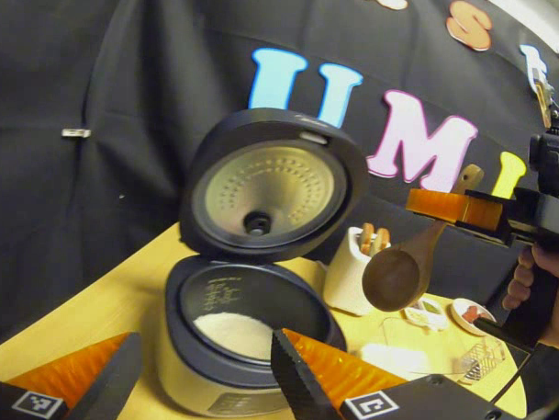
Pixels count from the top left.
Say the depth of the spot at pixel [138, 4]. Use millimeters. Approximately 697mm.
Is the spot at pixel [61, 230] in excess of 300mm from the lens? Yes.
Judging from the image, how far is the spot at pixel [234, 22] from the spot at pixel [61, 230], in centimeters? That's roughly 101.8cm.
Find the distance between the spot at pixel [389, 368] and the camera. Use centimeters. Estimated at 45.3cm.
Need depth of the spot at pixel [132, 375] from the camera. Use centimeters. Close to 10.9cm.
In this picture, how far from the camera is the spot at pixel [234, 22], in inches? I'd say 30.3in.
